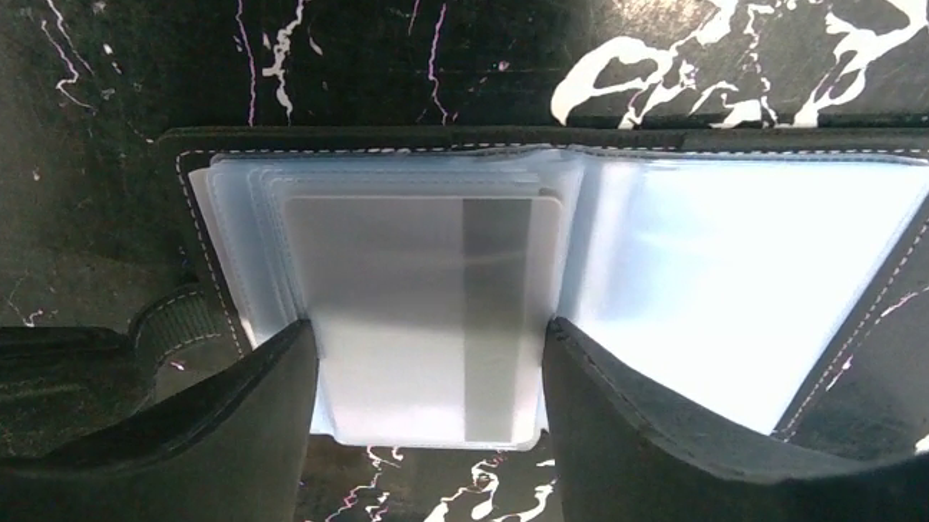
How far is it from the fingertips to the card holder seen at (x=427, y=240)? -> approx 2.7 centimeters
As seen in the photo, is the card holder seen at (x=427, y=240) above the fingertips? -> yes
